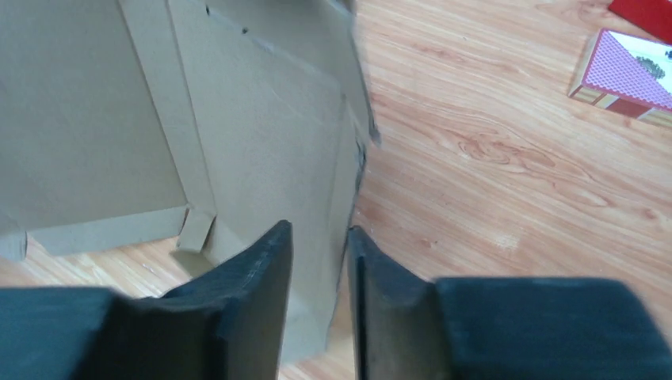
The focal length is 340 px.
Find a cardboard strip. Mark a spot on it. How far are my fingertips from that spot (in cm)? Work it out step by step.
Where the fingertips would meet: at (318, 229), depth ≈ 14.9 cm
Cardboard strip: at (104, 233), depth ≈ 30.5 cm
Ahead = object depth − fingertip depth = 30.5 − 14.9 = 15.6 cm
Right of the fingertips ≈ -20.1 cm
Down from the fingertips ≈ 2.4 cm
Total distance = √(ahead² + right² + down²) = √(15.6² + (-20.1)² + 2.4²) = 25.6 cm
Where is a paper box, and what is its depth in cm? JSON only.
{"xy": [188, 130], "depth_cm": 23.8}
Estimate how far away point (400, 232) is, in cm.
29.8
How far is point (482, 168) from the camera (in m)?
0.30
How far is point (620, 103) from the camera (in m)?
0.29
